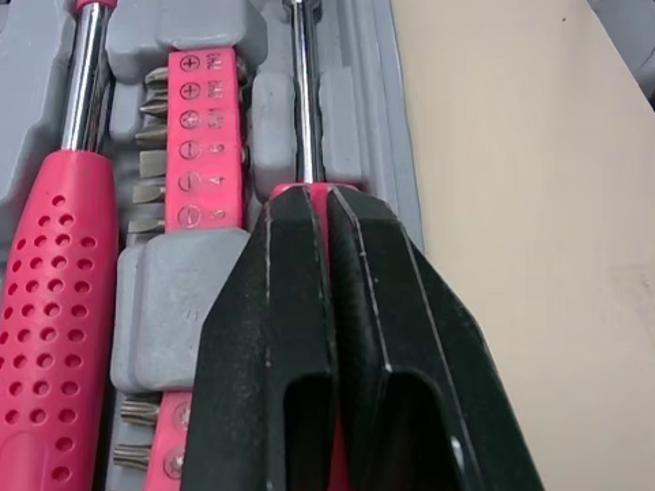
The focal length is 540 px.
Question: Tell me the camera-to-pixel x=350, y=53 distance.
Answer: About 120 millimeters

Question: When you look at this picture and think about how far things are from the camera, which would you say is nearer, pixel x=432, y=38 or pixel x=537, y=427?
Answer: Pixel x=537, y=427

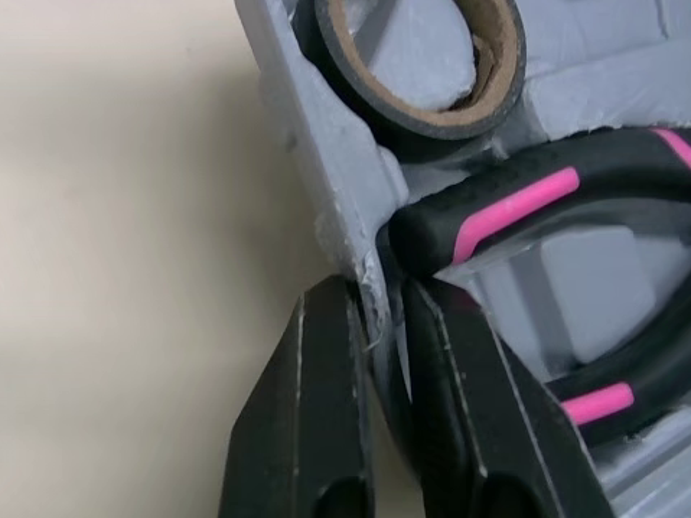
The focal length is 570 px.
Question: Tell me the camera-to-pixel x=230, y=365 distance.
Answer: About 106 millimeters

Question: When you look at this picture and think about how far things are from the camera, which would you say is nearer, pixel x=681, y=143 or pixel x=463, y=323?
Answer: Pixel x=463, y=323

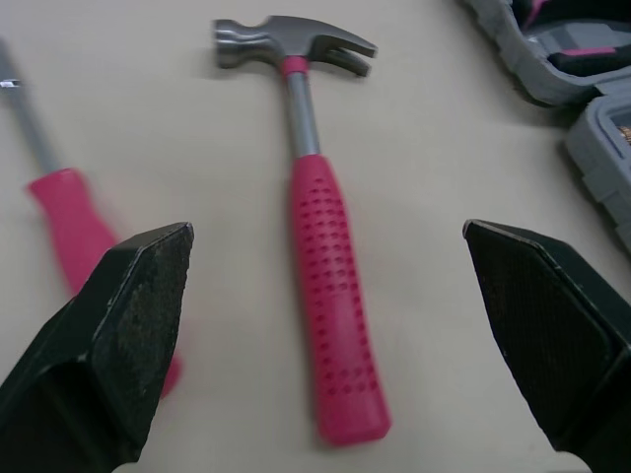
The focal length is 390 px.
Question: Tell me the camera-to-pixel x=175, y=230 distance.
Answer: About 87 millimeters

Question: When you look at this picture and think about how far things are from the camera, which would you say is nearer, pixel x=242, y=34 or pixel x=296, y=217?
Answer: Pixel x=296, y=217

